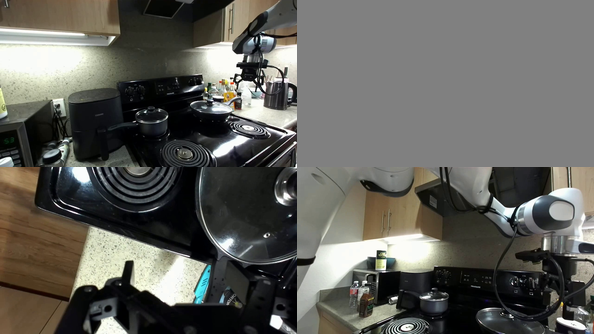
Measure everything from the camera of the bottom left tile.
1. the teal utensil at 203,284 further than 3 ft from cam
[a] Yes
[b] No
b
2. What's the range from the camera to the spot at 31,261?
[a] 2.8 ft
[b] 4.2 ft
b
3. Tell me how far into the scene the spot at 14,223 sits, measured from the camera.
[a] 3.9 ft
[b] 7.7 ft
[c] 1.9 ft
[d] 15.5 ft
a
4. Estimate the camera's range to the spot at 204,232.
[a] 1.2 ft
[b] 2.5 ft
a
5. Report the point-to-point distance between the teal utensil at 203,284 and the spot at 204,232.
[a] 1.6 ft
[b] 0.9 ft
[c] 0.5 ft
c
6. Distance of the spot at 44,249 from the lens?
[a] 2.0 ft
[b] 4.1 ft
b
